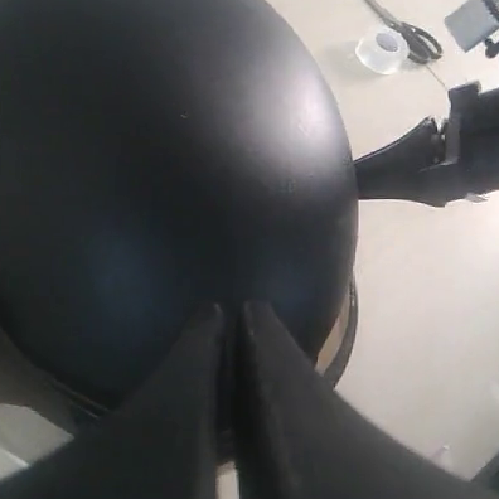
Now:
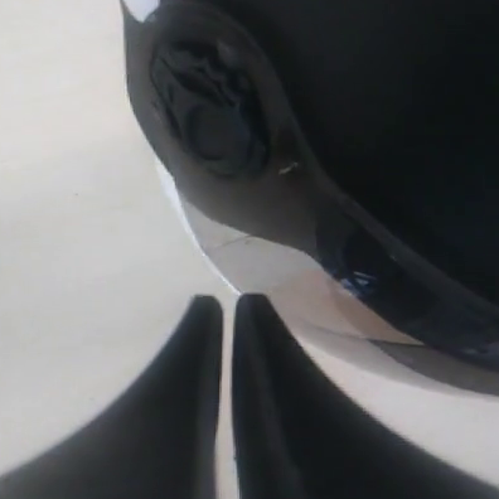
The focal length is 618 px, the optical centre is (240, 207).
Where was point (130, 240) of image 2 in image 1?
out of view
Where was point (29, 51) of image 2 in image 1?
out of view
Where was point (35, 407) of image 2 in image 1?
out of view
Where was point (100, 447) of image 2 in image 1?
on the gripper
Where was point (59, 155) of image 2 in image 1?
out of view
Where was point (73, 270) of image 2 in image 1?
out of view
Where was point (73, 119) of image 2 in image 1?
out of view
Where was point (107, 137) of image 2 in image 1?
out of view
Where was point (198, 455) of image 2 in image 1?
on the gripper
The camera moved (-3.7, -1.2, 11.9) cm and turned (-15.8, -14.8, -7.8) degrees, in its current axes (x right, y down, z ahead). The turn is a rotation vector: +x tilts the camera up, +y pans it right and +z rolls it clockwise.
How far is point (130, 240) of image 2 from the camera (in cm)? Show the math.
Match in image 1: out of view, so can't triangulate
Depth ≈ 44.4 cm
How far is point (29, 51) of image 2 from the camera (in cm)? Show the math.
Match in image 1: out of view, so can't triangulate
Depth ≈ 47.6 cm
